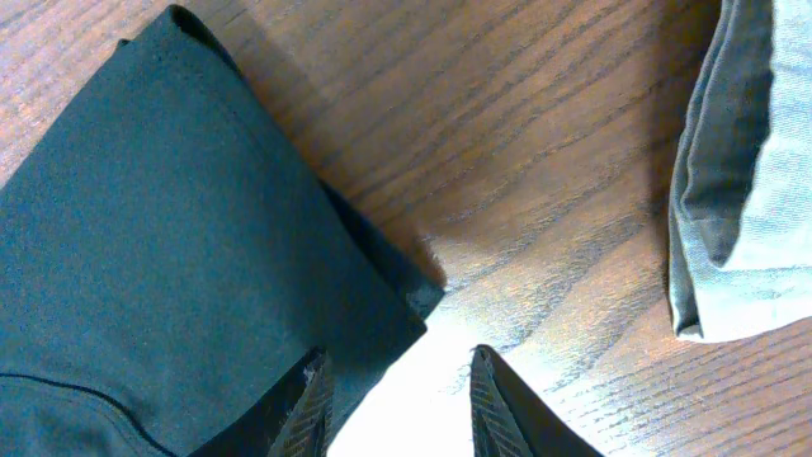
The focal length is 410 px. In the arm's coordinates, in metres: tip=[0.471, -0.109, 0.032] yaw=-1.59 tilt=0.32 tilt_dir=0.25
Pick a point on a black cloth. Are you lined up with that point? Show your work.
Black cloth: pixel (193, 268)
Where the gripper would land: (413, 320)
Gap right in the image ≈ -0.075 m
Gap up in the image ≈ 0.015 m
Image right, in the arm's axes = (cos(yaw), sin(yaw)) = (cos(-1.59), sin(-1.59)) = (-0.019, -1.000)
Image up, in the arm's axes = (-sin(yaw), cos(yaw)) = (1.000, -0.019)
Move = gap right * image right + gap up * image up = -0.075 * (-0.019, -1.000) + 0.015 * (1.000, -0.019) = (0.016, 0.075) m
Goal = tip + move = (0.471, -0.109) + (0.016, 0.075) = (0.487, -0.034) m
Distance to move = sqrt(0.016^2 + 0.075^2) = 0.077 m
Lined up (within 0.02 m)? 0.077 >= 0.02, so no
